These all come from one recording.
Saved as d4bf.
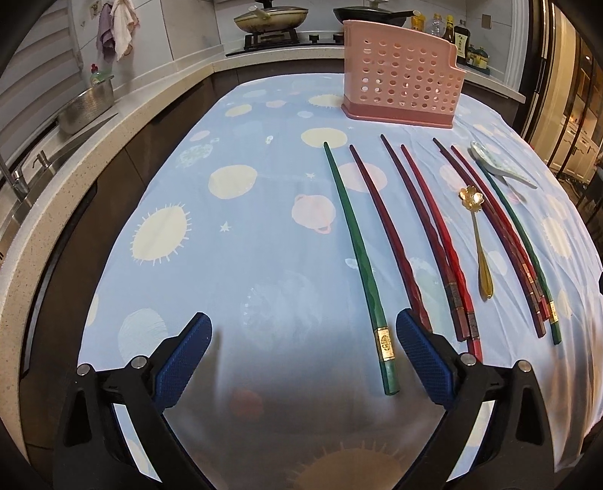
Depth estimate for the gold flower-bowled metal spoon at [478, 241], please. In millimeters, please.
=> 154 millimetres
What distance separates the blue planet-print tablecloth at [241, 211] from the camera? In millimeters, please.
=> 185 millimetres
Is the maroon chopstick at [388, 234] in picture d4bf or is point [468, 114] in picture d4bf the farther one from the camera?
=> Point [468, 114] in picture d4bf
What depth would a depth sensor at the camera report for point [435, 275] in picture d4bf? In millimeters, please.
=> 141 millimetres
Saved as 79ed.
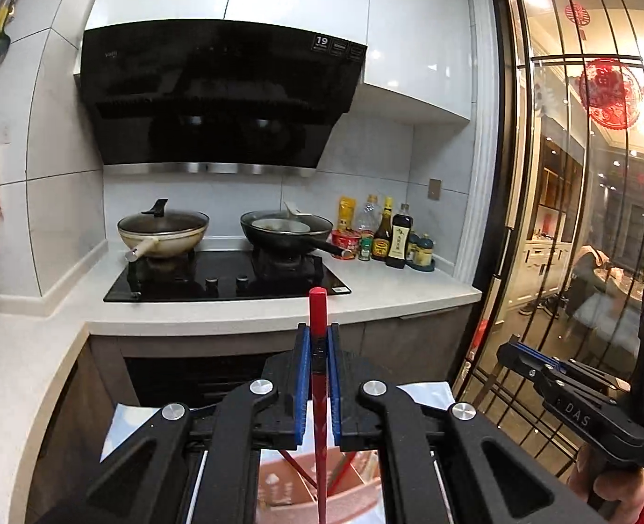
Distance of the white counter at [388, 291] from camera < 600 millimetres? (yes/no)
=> No
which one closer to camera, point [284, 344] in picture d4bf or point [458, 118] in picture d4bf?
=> Point [284, 344] in picture d4bf
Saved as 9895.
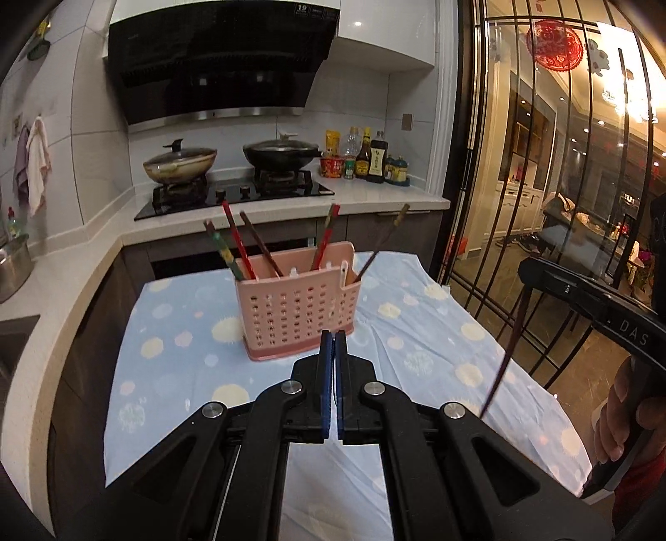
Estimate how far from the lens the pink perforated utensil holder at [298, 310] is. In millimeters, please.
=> 344 millimetres
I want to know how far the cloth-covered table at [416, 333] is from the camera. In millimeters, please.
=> 436 millimetres
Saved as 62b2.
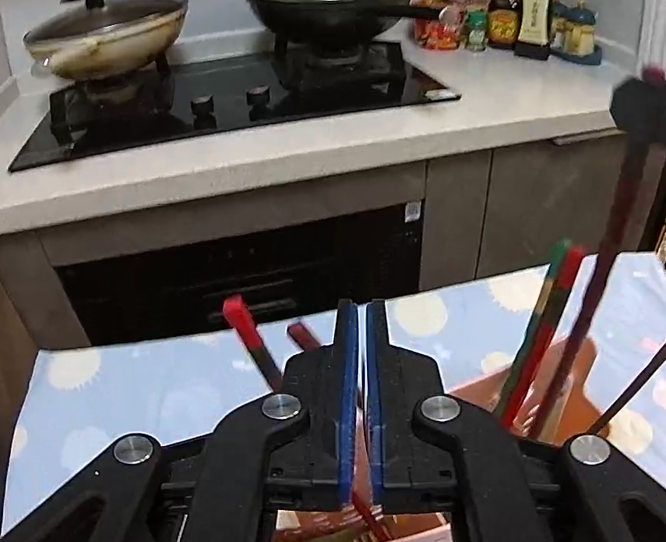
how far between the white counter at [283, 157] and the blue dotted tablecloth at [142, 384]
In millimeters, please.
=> 348 millimetres
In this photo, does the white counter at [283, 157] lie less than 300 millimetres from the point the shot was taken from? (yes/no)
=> No
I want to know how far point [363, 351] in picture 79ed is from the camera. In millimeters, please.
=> 881 millimetres
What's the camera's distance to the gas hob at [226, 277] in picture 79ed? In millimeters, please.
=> 894 millimetres
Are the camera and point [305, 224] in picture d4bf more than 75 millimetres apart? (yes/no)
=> Yes
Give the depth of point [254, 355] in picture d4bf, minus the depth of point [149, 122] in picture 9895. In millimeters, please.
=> -687 millimetres
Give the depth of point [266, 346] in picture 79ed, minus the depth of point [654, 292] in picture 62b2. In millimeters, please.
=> 285 millimetres
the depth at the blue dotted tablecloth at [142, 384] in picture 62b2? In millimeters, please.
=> 398 millimetres
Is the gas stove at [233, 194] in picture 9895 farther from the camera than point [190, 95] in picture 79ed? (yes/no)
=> Yes
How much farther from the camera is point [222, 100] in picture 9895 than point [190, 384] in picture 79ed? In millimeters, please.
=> 188 millimetres
